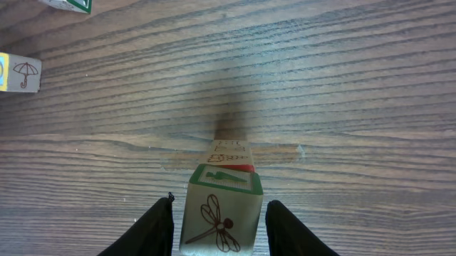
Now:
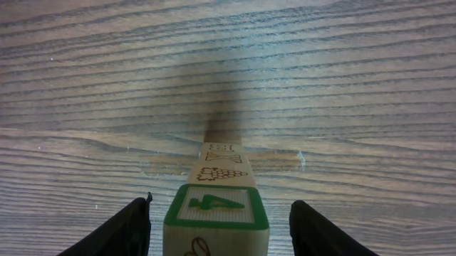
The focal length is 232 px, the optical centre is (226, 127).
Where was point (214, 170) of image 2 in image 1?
[221, 156]
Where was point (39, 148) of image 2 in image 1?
[76, 150]
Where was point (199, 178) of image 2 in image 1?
[208, 161]
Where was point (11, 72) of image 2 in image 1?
[54, 88]
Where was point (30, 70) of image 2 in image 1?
[69, 85]
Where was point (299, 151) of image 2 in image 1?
[299, 145]
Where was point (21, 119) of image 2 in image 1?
[62, 126]
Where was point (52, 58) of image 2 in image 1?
[87, 74]
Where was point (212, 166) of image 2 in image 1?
[219, 153]
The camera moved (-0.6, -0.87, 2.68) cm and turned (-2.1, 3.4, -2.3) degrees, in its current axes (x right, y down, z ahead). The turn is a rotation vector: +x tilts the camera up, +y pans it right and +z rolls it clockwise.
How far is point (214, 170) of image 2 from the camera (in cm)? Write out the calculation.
In image 1: (221, 156)
Lens distortion: small
With the camera's turn undone = (221, 156) rotated by (2.1, -3.4, 2.3) degrees = (206, 147)
Parallax in y = 147 - 170 = -23 px
Pixels from centre = 147 - 127 = 20 px
Depth = (focal length × move down - pixels from centre × move ahead) / parallax = (232 × (-0.87) - 20 × 2.68) / (-23) = (-201.84 - 53.6) / (-23) = -255.44 / (-23) = 11.1 cm
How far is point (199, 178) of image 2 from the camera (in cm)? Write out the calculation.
In image 1: (208, 161)
Lens distortion: small
With the camera's turn undone = (208, 161) rotated by (2.1, -3.4, 2.3) degrees = (193, 152)
Parallax in y = 152 - 178 = -26 px
Pixels from centre = 152 - 127 = 25 px
Depth = (focal length × move down - pixels from centre × move ahead) / parallax = (232 × (-0.87) - 25 × 2.68) / (-26) = (-201.84 - 67) / (-26) = -268.84 / (-26) = 10.3 cm
